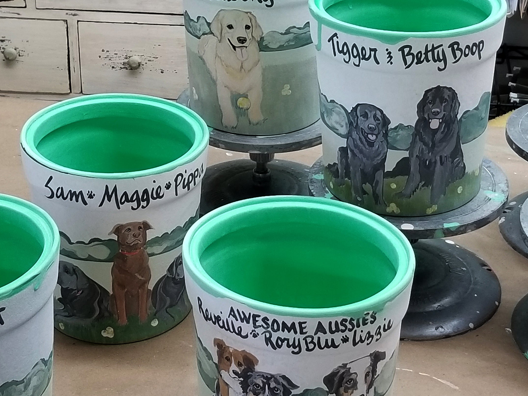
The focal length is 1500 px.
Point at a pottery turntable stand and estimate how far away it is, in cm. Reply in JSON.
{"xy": [446, 262], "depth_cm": 143.1}
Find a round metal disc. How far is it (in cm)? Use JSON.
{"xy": [441, 221], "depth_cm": 132.0}
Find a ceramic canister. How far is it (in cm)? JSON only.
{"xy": [296, 344], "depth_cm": 109.2}
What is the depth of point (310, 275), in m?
1.246
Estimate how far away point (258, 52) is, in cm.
142.1
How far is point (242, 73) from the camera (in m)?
1.432
